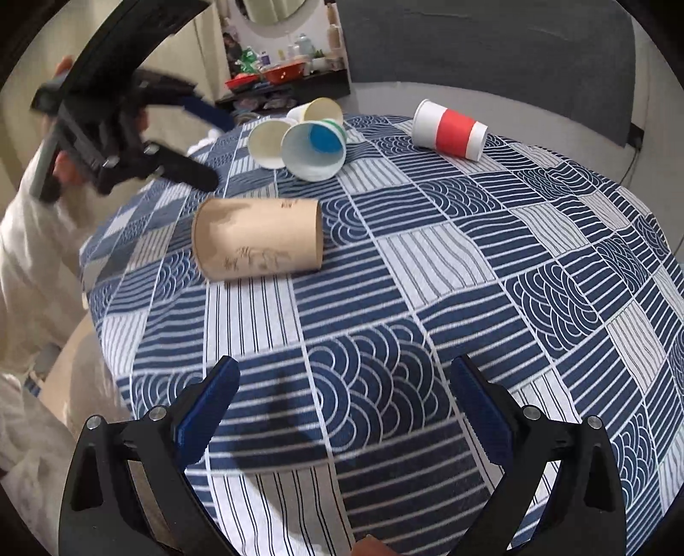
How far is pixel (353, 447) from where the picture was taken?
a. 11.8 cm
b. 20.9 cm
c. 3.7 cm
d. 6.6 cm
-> a.
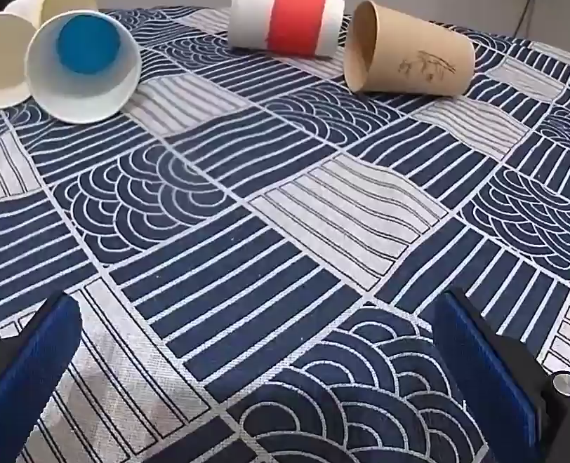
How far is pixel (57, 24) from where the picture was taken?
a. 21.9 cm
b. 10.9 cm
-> a.
